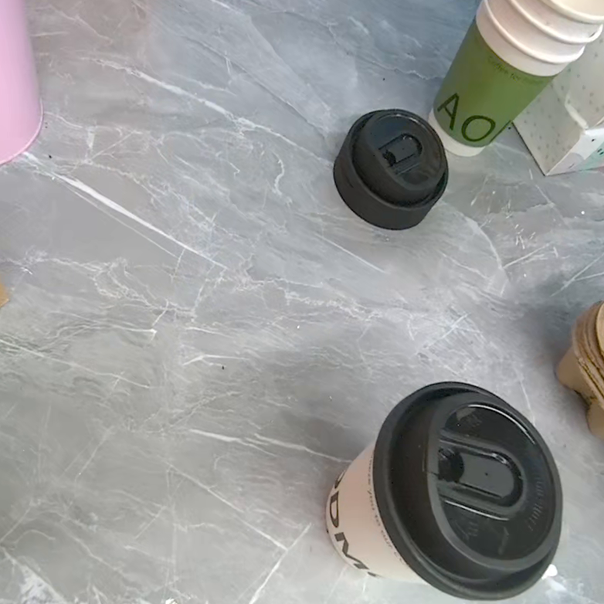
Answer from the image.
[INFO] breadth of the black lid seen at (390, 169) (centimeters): 8.7
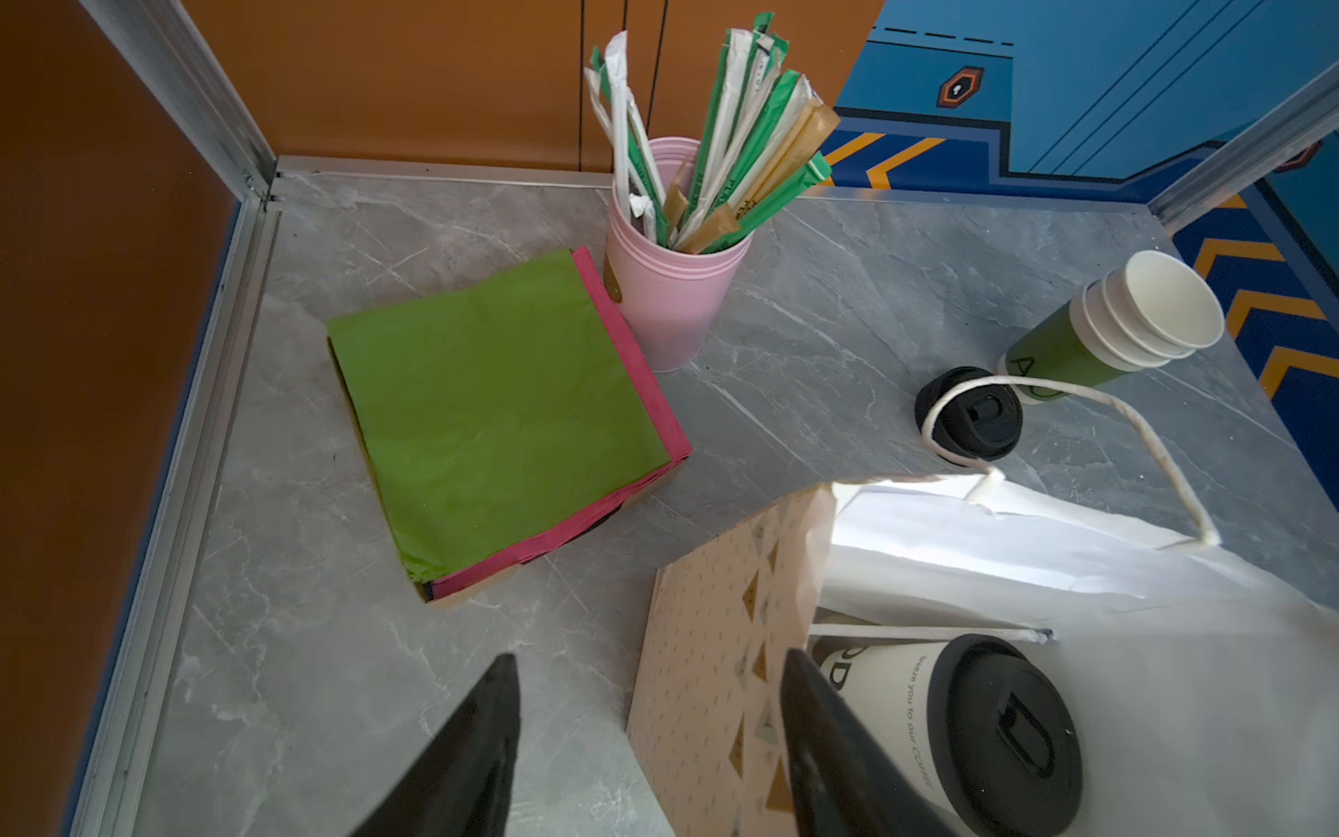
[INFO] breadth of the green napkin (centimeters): 19.6
